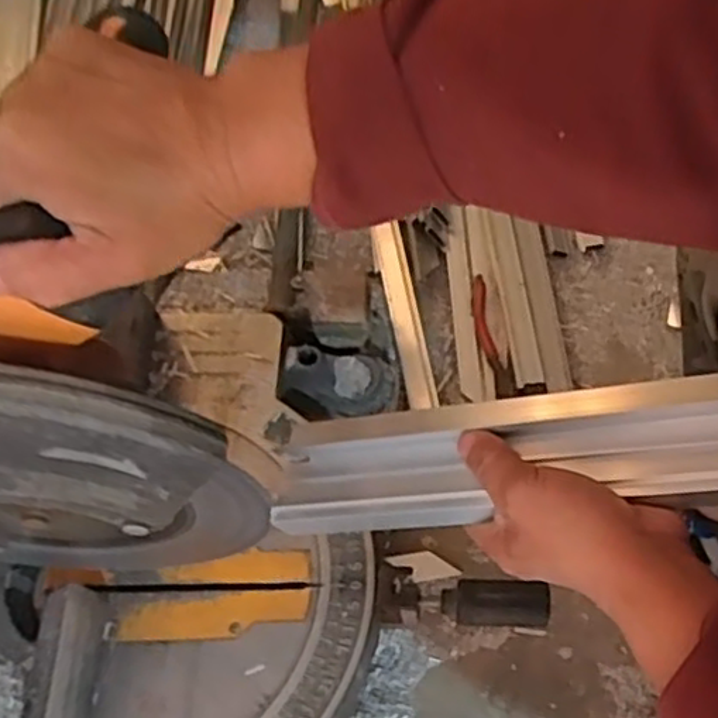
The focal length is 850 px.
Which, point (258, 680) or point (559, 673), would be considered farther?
point (559, 673)

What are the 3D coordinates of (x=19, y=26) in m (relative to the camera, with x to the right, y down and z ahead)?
(-0.364, -0.362, 1.135)

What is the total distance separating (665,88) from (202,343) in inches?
21.04

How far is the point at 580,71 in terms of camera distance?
11.38 inches

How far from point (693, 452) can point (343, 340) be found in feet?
1.538

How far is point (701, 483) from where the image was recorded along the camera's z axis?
1.212ft

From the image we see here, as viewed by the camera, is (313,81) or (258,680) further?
(258,680)

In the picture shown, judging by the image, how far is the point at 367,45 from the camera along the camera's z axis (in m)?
0.328

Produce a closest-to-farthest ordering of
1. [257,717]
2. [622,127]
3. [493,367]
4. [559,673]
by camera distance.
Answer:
[622,127] → [257,717] → [559,673] → [493,367]

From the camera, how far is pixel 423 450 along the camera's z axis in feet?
1.510

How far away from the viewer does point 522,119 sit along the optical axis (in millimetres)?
309

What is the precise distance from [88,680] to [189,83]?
403mm

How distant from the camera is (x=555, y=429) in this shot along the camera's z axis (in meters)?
0.422

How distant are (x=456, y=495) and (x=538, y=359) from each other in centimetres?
41.5

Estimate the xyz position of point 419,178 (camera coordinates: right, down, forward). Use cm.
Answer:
(2.6, -6.8, 34.4)

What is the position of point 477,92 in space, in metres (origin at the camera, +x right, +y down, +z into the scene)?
(0.044, -0.092, 0.312)

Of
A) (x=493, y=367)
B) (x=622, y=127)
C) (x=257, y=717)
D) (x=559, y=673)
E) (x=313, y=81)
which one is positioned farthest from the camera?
(x=493, y=367)

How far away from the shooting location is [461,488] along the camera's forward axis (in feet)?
1.434

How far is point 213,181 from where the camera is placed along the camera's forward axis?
0.376 metres

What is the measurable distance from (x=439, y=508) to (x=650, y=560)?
126 millimetres

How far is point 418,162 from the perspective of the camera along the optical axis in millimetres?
338

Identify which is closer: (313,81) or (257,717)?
(313,81)

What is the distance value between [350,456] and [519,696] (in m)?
0.346
